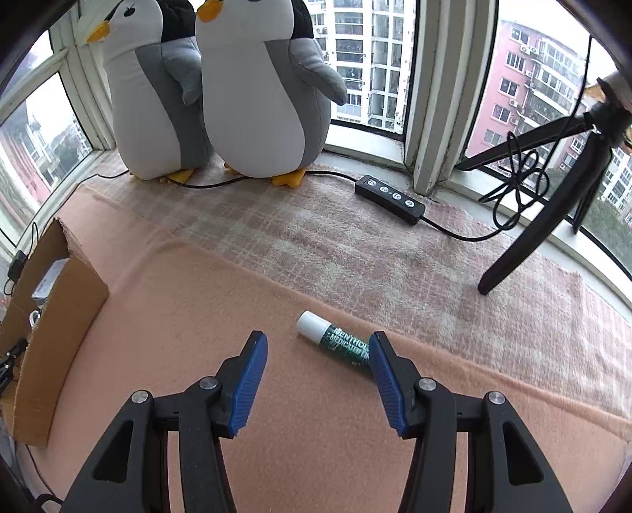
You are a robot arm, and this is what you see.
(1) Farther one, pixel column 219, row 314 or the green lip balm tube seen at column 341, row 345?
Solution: Pixel column 219, row 314 sits farther back.
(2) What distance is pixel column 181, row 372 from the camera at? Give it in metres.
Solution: Roughly 0.147 m.
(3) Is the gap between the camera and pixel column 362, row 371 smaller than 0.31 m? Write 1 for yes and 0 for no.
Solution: 1
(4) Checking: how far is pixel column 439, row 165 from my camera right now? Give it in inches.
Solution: That's 7.8 in.
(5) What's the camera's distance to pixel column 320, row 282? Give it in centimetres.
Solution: Its depth is about 18.1 cm.
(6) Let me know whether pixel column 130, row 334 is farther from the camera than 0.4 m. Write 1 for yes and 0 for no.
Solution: 0
